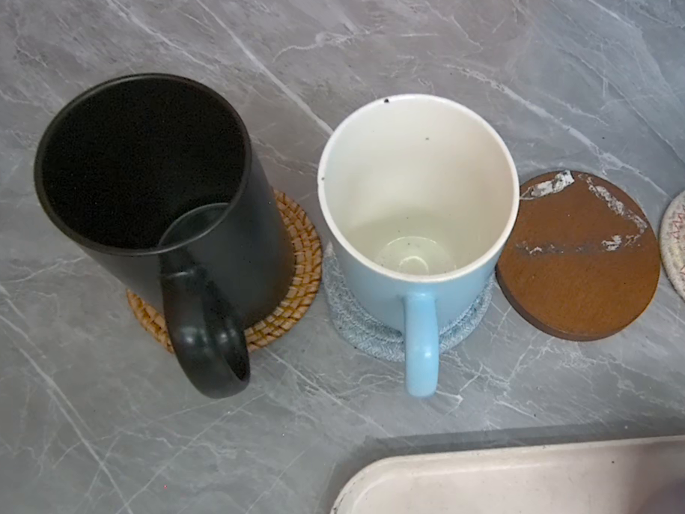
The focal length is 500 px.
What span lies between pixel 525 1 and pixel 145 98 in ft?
0.978

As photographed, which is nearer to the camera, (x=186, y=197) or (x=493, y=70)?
(x=186, y=197)

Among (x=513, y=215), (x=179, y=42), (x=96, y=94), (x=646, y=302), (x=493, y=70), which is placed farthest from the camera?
(x=179, y=42)

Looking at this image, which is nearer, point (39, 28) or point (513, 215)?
point (513, 215)

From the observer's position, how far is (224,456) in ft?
0.926

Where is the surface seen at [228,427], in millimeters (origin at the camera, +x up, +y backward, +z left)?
(-86, -288, 57)

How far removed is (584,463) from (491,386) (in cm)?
6.6

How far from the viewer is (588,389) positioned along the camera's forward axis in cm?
26.9

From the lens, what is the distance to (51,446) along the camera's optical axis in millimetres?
296

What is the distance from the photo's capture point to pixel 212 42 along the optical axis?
40.3cm

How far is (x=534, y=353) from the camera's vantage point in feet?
0.928

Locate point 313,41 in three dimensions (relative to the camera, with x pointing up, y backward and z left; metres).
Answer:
(0.143, -0.397, 0.015)

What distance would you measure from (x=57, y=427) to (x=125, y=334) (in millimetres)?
53

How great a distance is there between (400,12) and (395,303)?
0.884 feet

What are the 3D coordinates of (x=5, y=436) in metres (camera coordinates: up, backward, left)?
(-0.088, -0.301, 0.163)

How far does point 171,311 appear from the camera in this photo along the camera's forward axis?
0.226 m

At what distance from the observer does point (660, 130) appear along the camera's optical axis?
34.0 centimetres

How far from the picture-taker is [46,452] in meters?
0.295

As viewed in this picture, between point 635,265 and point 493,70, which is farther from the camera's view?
point 493,70

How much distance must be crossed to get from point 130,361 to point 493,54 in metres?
0.309

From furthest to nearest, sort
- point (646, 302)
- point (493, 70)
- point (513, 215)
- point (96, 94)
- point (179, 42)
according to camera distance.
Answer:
1. point (179, 42)
2. point (493, 70)
3. point (646, 302)
4. point (96, 94)
5. point (513, 215)

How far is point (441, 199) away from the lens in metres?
0.274
